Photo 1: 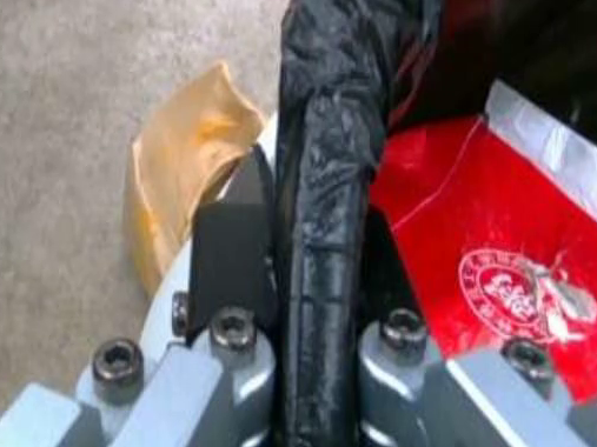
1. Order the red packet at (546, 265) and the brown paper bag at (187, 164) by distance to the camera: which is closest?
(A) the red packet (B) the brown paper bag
(A)
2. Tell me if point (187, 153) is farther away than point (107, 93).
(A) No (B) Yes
(A)
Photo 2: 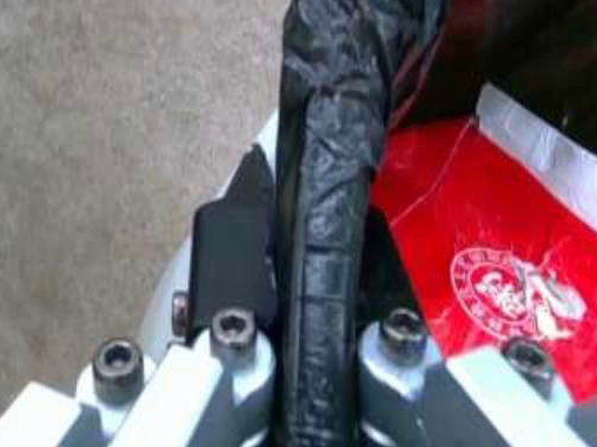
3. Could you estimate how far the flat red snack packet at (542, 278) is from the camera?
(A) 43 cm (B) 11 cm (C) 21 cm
(C)
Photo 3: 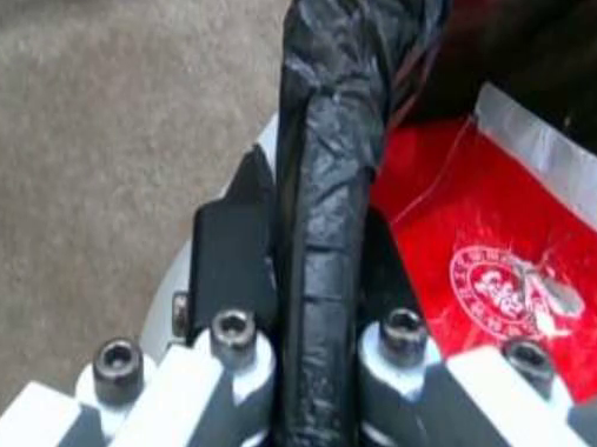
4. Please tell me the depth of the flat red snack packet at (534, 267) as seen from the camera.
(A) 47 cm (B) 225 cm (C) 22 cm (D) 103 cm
(C)
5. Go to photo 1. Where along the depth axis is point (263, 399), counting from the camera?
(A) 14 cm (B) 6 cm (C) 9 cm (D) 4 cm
(C)
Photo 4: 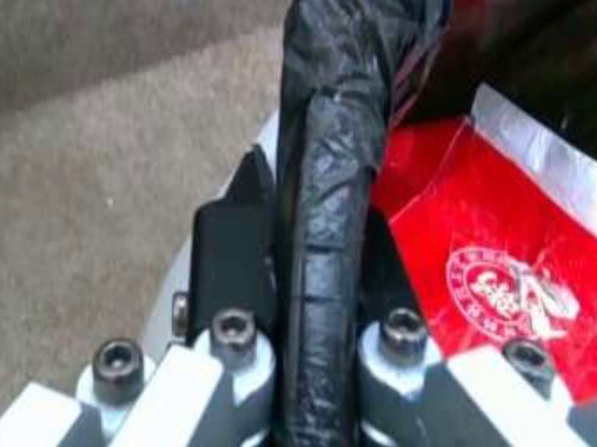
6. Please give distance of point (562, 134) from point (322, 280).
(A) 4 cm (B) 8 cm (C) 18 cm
(C)
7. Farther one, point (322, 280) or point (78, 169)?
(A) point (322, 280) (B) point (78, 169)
(B)
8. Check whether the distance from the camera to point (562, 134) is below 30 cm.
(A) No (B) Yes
(B)
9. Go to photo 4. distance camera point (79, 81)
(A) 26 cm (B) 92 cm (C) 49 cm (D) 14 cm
(C)
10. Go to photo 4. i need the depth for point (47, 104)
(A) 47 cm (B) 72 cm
(A)
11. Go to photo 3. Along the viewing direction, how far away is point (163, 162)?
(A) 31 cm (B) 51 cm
(B)
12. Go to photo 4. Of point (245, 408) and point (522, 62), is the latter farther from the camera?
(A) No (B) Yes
(B)
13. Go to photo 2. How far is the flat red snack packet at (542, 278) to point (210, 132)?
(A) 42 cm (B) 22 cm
(A)
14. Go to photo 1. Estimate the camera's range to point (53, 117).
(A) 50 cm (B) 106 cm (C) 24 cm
(A)
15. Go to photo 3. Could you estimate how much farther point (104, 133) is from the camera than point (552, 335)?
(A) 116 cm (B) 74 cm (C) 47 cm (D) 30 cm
(D)
